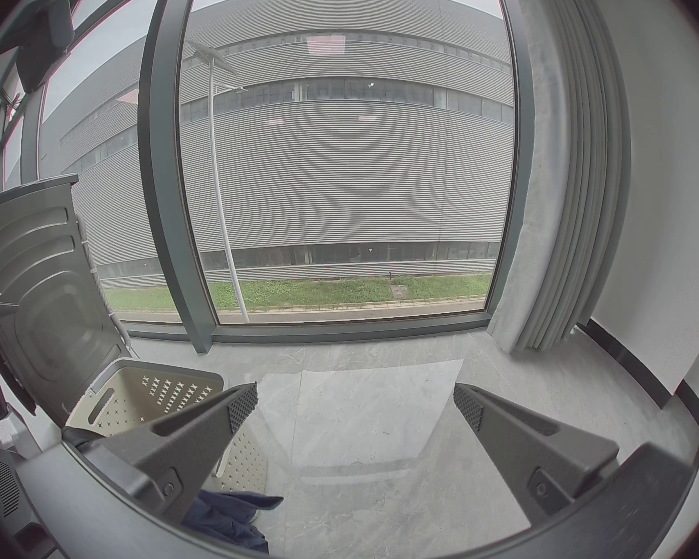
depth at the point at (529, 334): 727 millimetres
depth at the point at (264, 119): 622 millimetres
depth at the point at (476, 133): 683 millimetres
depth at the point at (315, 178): 734 millimetres
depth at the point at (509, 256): 861 millimetres
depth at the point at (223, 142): 640 millimetres
